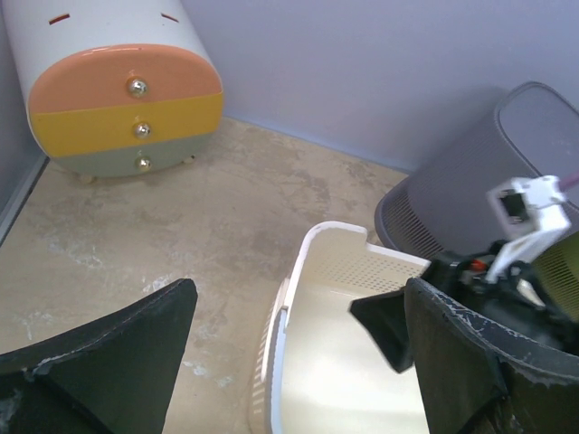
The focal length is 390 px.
which one is more distant pixel (x=346, y=39) or pixel (x=19, y=384)

Pixel (x=346, y=39).

Is pixel (x=229, y=91) more distant from the camera than 170 cm? (yes/no)

No.

Distance between pixel (x=346, y=39) and pixel (x=489, y=19) please
Use cm. Roughly is fine.

21 cm.

How far is it from pixel (x=124, y=205) over to pixel (x=254, y=342), in cm? Roughly is fine.

29 cm.

